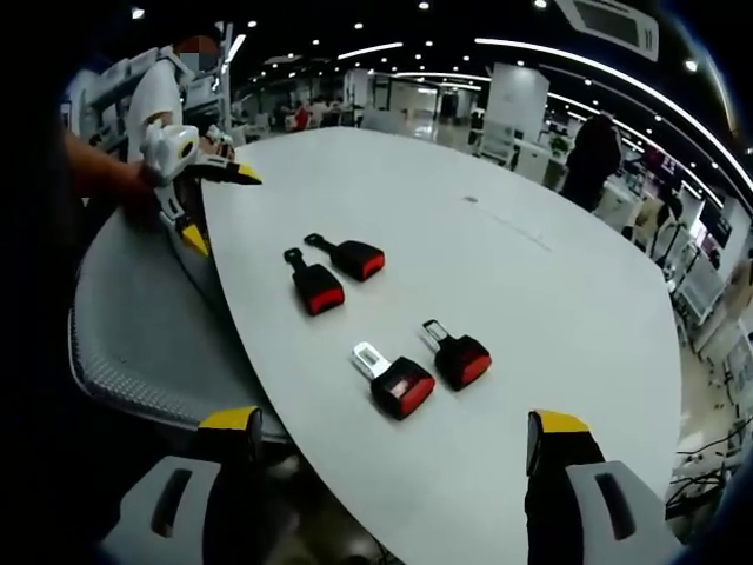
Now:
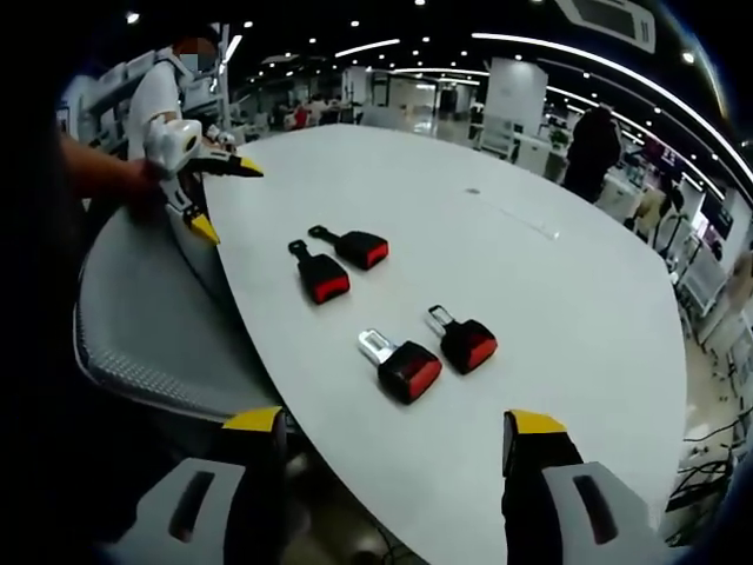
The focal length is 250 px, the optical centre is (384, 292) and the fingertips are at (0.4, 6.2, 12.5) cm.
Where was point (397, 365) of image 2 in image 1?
[391, 381]
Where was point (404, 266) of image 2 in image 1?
[399, 277]
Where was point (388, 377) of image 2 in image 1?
[381, 393]
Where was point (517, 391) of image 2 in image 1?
[510, 406]
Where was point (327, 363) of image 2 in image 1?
[321, 376]
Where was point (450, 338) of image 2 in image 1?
[444, 354]
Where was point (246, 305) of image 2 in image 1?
[240, 316]
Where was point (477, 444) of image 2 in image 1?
[469, 459]
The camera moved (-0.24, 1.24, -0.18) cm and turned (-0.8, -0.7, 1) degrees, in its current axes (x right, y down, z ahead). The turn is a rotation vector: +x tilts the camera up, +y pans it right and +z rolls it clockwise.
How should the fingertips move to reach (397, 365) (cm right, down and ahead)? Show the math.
Match in image 1: (391, 381)
Lens distortion: too large to triangulate
Depth ~ 22.9 cm
Right of the camera ~ 1.3 cm
Down from the camera ~ 6.9 cm
Offset = (right, down, depth) - fingertips = (1.3, 6.9, 22.9) - (0.4, 6.2, 12.5) = (0.9, 0.7, 10.4) cm
Would the fingertips close on that exact spot? no
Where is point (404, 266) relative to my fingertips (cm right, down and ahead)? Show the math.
Match in image 1: (399, 277)
Lens distortion: small
With the camera's turn undone = (399, 277) rotated by (0.8, 0.7, -1) degrees = (402, 273)
Disparity in y = 273 - 266 = 7 px, too small to triangulate
Depth ~ 37.1 cm
Right of the camera = (x - centre x) * depth / focal length = (404 - 384) * 37.1 / 250 = 3.0 cm
Down from the camera = (y - centre y) * depth / focal length = (266 - 292) * 37.1 / 250 = -3.9 cm
Offset = (right, down, depth) - fingertips = (3.0, -3.9, 37.1) - (0.4, 6.2, 12.5) = (2.6, -10.1, 24.6) cm
Would the fingertips close on that exact spot? no
